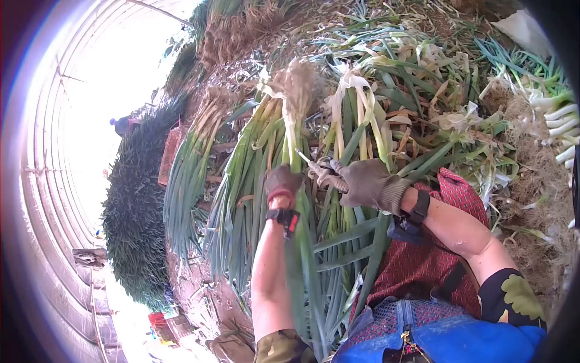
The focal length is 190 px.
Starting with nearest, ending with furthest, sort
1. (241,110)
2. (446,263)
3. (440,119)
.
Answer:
(446,263) → (440,119) → (241,110)

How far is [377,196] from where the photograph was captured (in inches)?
11.54

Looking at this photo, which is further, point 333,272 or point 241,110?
point 241,110

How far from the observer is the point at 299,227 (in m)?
0.48

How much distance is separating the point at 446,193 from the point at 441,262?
0.497ft

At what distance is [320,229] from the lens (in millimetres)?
566

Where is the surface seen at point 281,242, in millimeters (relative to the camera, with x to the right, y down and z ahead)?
(-45, 116, 371)

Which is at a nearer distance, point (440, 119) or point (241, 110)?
point (440, 119)

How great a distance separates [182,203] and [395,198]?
3.401 feet

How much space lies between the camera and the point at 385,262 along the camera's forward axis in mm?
391

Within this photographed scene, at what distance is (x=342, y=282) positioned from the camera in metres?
0.48

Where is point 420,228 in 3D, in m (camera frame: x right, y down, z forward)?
(0.195, 0.069, 0.262)

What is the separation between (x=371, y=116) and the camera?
533mm

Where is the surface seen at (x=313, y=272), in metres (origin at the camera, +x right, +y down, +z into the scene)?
(0.027, 0.238, 0.481)

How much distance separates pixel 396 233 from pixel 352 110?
468 mm

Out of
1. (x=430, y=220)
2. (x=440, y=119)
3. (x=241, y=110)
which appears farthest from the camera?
(x=241, y=110)

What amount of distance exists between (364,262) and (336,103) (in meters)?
0.51

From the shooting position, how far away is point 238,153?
0.64 m

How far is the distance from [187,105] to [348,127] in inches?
91.72

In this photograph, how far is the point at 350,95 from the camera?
59.6 centimetres

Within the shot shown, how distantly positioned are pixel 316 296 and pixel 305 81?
2.453 feet

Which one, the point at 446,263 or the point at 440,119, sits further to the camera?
the point at 440,119

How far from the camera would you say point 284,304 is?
28.8 centimetres
